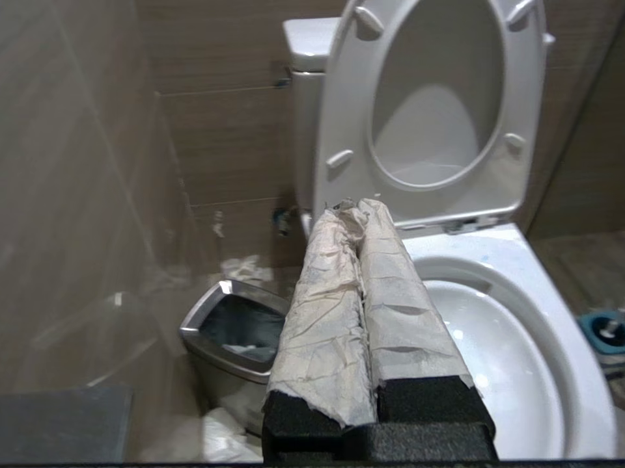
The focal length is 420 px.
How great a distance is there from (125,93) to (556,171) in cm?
105.7

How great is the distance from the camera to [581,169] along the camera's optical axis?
113.8 cm

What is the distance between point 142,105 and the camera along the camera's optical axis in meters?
0.768

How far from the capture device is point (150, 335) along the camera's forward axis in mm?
690

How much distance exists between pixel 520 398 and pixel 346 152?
0.491 meters

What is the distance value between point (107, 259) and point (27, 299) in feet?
0.637

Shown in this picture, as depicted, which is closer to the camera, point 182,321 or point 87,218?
point 87,218

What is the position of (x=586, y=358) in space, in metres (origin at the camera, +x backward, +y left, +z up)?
(-0.612, -0.404, -0.184)

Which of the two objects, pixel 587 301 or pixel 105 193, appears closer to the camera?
pixel 105 193

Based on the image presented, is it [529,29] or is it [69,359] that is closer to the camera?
[69,359]

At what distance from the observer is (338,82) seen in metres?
0.607

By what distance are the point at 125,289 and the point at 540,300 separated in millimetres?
649

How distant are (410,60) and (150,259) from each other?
1.751 ft

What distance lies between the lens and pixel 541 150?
1114 millimetres

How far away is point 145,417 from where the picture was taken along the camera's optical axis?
0.614 m

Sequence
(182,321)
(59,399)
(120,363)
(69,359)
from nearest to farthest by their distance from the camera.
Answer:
(59,399) → (69,359) → (120,363) → (182,321)

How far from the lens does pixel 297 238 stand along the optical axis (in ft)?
4.126

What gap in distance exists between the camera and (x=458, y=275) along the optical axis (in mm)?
786

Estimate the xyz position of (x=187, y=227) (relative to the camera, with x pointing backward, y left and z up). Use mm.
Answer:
(-1071, 317, 15)

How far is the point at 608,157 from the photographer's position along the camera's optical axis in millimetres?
1130

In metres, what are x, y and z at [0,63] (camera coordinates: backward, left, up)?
(-0.346, 0.258, 0.142)

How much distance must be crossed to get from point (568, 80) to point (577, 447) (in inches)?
32.87

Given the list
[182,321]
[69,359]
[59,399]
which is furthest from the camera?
[182,321]
